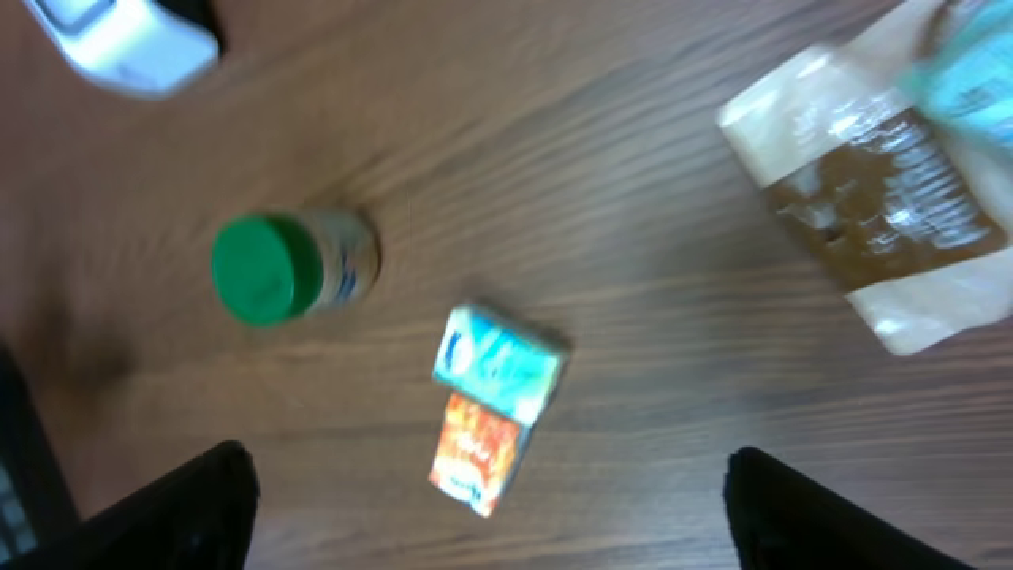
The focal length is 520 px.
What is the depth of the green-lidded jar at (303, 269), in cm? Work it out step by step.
True size ≈ 9.8 cm
Endpoints: (212, 269), (377, 269)
Size in pixels = 377 − 212 = 165 px
Distance from the camera = focal length × true size / size in pixels = 520 × 9.8 / 165 = 30.9 cm
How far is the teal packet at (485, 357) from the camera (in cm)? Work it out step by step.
True size ≈ 7.5 cm
Endpoints: (443, 336), (553, 392)
Size in pixels = √((553 − 443)² + (392 − 336)²) = 123 px
Distance from the camera = focal length × true size / size in pixels = 520 × 7.5 / 123 = 31.7 cm
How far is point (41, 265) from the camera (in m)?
0.52
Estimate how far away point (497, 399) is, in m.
0.31
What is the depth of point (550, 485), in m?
0.34
